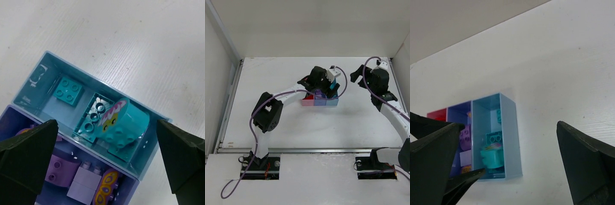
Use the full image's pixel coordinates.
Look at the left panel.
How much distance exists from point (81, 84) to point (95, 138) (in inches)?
3.25

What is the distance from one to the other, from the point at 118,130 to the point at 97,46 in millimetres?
158

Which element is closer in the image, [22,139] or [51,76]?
[22,139]

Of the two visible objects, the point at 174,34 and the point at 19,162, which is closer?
the point at 19,162

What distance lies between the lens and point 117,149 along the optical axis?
22.6cm

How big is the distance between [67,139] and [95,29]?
7.49 inches

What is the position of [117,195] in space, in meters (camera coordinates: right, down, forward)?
(0.019, 0.115, 0.203)

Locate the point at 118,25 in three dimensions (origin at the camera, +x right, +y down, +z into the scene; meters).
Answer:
(0.028, -0.129, 0.279)

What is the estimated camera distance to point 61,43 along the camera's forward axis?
0.910 ft

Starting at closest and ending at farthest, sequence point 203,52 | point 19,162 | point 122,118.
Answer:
point 19,162 < point 122,118 < point 203,52

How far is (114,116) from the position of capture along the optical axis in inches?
7.41

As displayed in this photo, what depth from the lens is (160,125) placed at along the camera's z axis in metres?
0.137

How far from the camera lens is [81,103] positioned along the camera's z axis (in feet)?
0.842

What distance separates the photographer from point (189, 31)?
0.897 ft

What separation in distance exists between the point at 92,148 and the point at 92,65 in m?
0.135

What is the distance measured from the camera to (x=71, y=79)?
254mm

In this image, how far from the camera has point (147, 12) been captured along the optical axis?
0.281m
